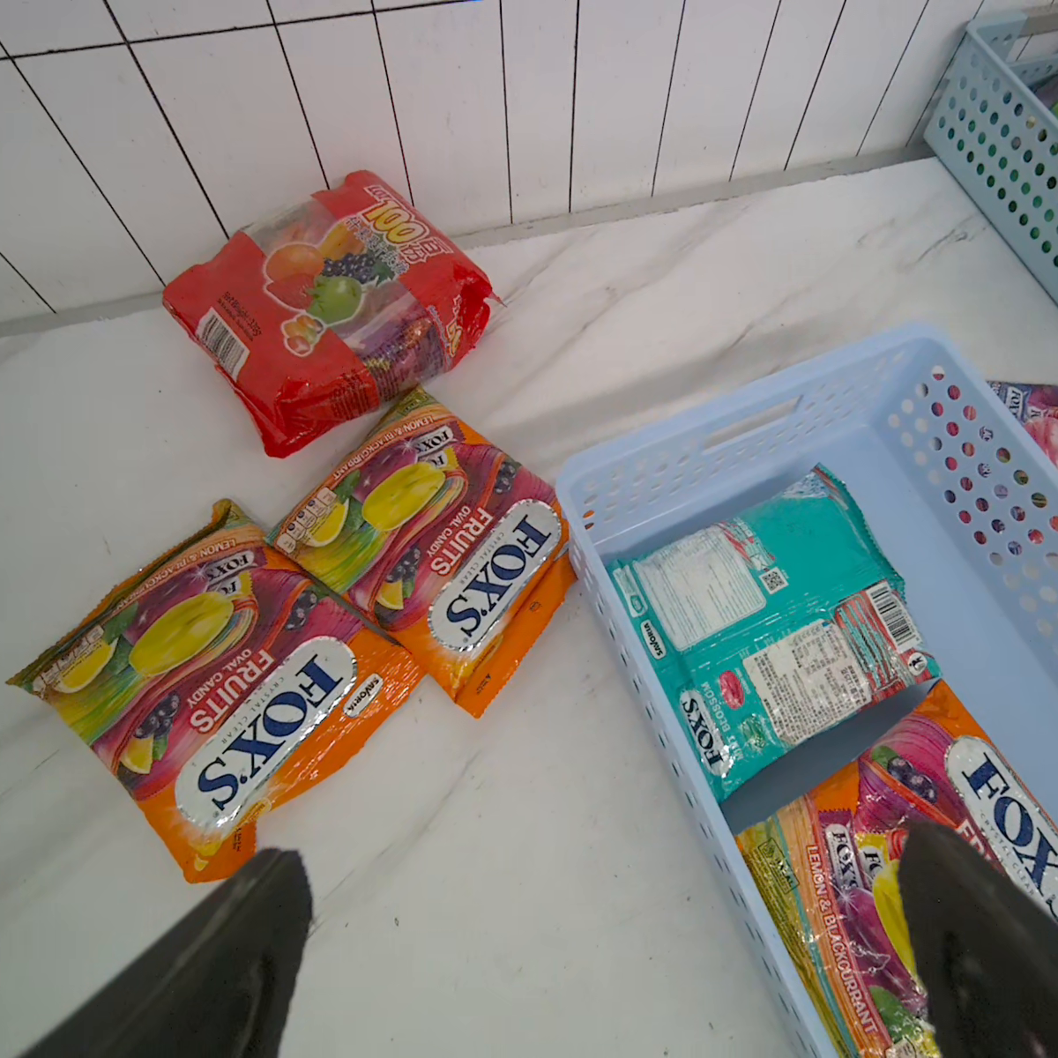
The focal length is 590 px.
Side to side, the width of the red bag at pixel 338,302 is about 15.1 cm.
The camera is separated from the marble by 29.3 cm.
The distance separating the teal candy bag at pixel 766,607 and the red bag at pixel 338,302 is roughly 29.9 cm.
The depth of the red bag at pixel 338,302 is 35.6 cm.
